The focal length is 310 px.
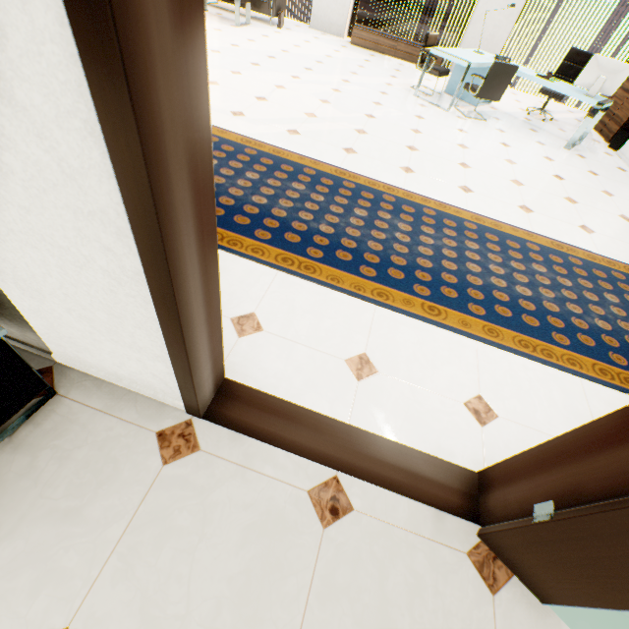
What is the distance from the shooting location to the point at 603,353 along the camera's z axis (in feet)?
7.86

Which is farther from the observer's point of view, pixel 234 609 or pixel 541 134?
pixel 541 134

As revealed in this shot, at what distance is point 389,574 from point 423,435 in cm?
65

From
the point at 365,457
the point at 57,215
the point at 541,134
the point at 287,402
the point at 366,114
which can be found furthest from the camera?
the point at 541,134

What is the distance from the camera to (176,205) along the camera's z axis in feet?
2.40

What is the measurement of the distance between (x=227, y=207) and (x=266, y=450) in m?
2.01

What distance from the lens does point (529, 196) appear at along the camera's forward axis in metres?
4.09

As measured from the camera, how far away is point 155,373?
136 centimetres

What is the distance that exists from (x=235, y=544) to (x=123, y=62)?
152 centimetres

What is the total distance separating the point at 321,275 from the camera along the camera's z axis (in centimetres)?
235

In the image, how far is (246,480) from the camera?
4.63 ft

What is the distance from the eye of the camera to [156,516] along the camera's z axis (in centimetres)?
127

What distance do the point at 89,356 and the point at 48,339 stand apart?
0.67ft

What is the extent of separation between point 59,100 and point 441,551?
193 cm

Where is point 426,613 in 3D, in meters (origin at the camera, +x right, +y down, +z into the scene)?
(0.44, 1.18, 1.24)

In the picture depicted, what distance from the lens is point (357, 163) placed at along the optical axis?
3.73 meters

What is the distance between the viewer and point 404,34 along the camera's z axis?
164ft

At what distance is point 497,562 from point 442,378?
2.97 ft

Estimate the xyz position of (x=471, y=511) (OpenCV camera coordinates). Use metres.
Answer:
(0.75, 0.94, 1.50)

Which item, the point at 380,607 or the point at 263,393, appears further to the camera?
the point at 263,393

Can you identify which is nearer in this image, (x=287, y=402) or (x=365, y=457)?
(x=365, y=457)

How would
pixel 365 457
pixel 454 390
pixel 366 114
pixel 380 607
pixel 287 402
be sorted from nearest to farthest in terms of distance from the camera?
pixel 380 607, pixel 365 457, pixel 287 402, pixel 454 390, pixel 366 114

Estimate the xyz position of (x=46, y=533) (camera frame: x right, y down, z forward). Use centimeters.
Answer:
(-100, 82, 118)
